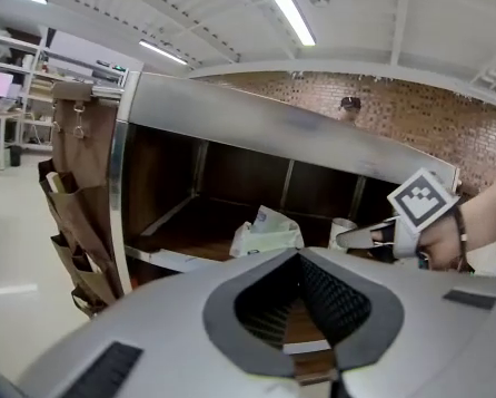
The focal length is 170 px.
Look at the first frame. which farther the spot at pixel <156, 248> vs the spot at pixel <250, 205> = The spot at pixel <250, 205>
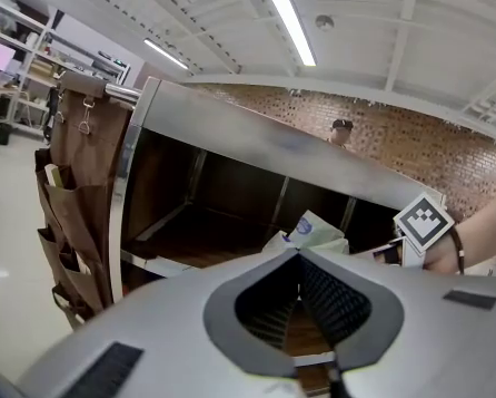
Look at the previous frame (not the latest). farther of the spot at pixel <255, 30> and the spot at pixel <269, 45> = The spot at pixel <269, 45>
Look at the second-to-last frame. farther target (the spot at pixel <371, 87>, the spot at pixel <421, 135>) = The spot at pixel <371, 87>
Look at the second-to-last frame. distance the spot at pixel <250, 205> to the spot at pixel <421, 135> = 2.24 m
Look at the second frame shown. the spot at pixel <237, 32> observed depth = 1.57 m
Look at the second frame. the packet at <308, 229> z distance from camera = 0.25 m
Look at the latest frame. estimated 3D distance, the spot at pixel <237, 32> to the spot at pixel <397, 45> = 1.92 m
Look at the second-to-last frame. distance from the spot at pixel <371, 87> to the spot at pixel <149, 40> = 3.50 m
